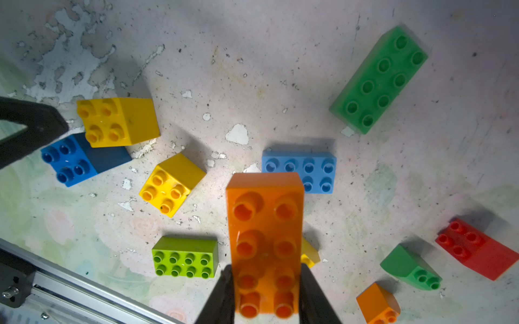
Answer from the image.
Determine if the end effector, advanced 1.3 inches along its pointing direction, would still be short of the orange brick at (377, 301). Yep.
For a student exercise: find the displacement, in the gripper frame, from the fingertips to the tall dark green lego brick at (395, 58). Right 3.7 inches, up 3.7 inches, forward 3.5 inches.
Estimate the sideways and vertical offset of the orange brick at (377, 301) from the gripper's line of sight. Right 5.0 inches, down 5.0 inches.
